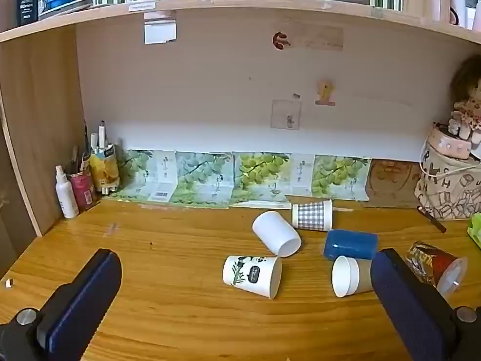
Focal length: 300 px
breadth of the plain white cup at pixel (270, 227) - 6 cm
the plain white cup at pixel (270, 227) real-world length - 10 cm
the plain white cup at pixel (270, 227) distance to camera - 57 cm
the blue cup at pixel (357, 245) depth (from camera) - 51 cm
